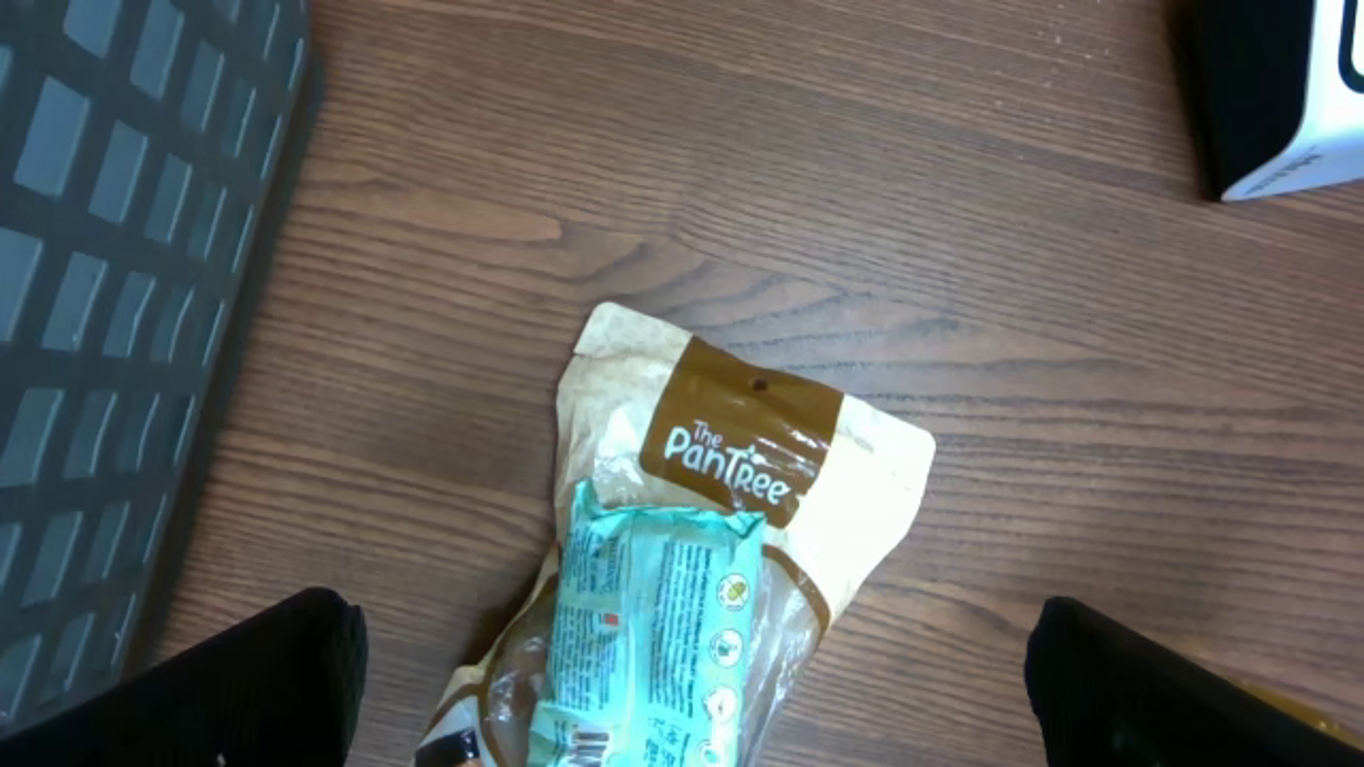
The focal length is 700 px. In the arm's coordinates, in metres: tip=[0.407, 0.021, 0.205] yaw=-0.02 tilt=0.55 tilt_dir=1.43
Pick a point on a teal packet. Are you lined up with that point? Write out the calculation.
Teal packet: at (642, 695)
Where the gripper would land: (647, 519)
Gap right in the picture ≈ -0.001 m
Gap up in the picture ≈ -0.062 m
Picture right, in the arm's axes = (cos(yaw), sin(yaw)) = (cos(-0.02), sin(-0.02)) = (1.000, -0.020)
Picture up, in the arm's axes = (-sin(yaw), cos(yaw)) = (0.020, 1.000)
Move = gap right × picture right + gap up × picture up = -0.001 × (1.000, -0.020) + (-0.062) × (0.020, 1.000) = (-0.002, -0.062) m
Target = tip + move = (0.407, 0.021) + (-0.002, -0.062) = (0.405, -0.041) m
Distance to move = √((-0.002)² + (-0.062)²) = 0.062 m
Lined up (within 0.02 m)? 0.062 ≥ 0.02, so no
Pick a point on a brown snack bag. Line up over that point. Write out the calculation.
Brown snack bag: at (697, 429)
Where the gripper would land: (647, 519)
Gap right in the picture ≈ 0.019 m
Gap up in the picture ≈ 0.033 m
Picture right, in the arm's axes = (cos(yaw), sin(yaw)) = (cos(-0.02), sin(-0.02)) = (1.000, -0.020)
Picture up, in the arm's axes = (-sin(yaw), cos(yaw)) = (0.020, 1.000)
Move = gap right × picture right + gap up × picture up = 0.019 × (1.000, -0.020) + 0.033 × (0.020, 1.000) = (0.020, 0.033) m
Target = tip + move = (0.407, 0.021) + (0.020, 0.033) = (0.427, 0.054) m
Distance to move = √(0.020² + 0.033²) = 0.039 m
Lined up before moving (within 0.02 m)? 0.039 ≥ 0.02, so no
